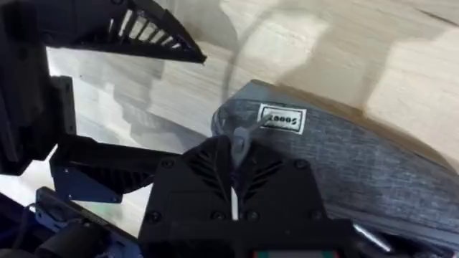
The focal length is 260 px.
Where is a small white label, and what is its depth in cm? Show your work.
Location: (287, 119)
Endpoints: (258, 116), (304, 122)
Span in pixels = √((304 - 258)² + (122 - 116)²) = 46 px
Real span ≈ 3.8 cm
Depth = focal length · real span / span in pixels = 260 · 3.8 / 46 = 21.5 cm
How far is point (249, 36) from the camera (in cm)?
23.8
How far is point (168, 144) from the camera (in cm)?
30.6
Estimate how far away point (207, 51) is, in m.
0.254
